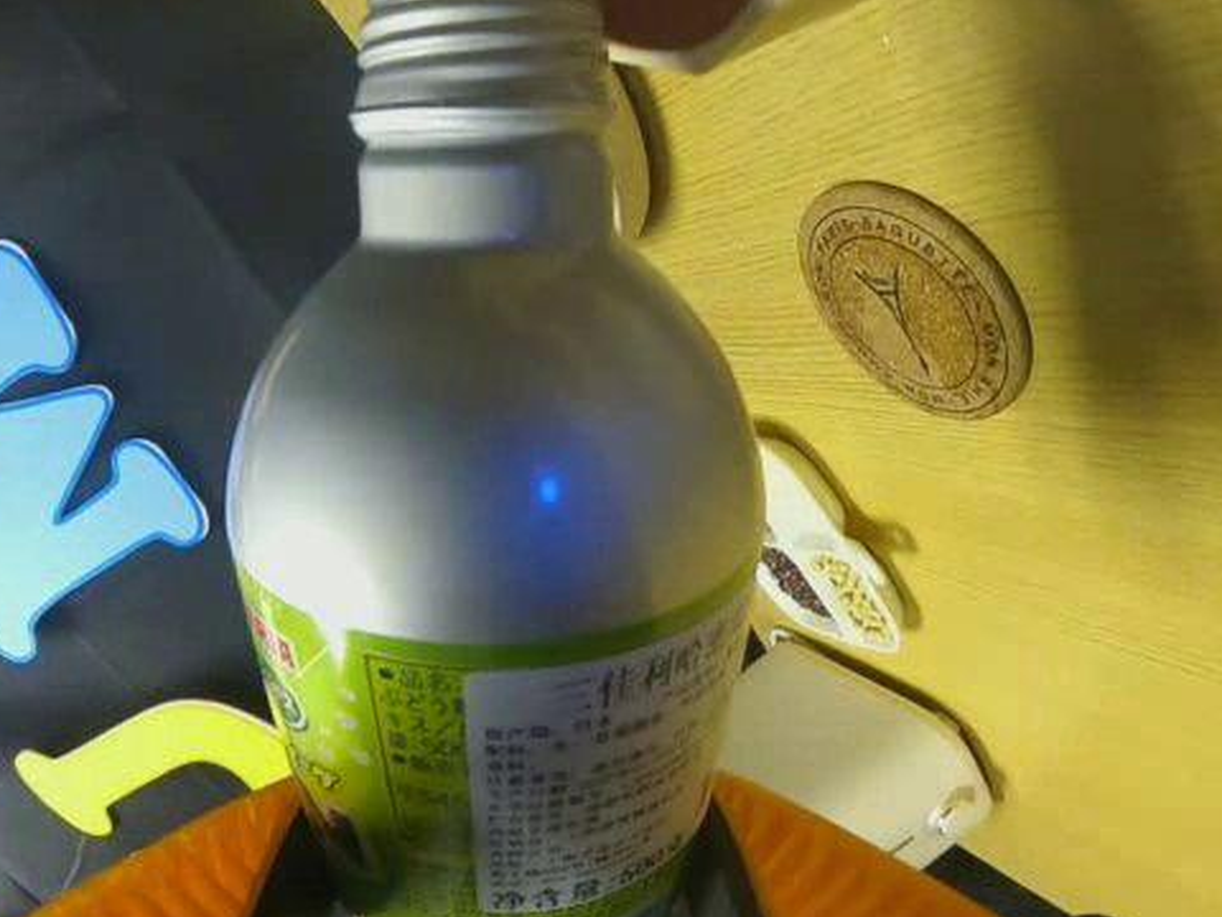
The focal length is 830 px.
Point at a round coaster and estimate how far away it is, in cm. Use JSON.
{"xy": [925, 314], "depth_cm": 25.2}
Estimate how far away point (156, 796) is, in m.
0.73
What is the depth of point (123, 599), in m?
0.69
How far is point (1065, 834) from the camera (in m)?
0.38
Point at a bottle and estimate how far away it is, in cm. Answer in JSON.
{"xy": [495, 462], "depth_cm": 7.4}
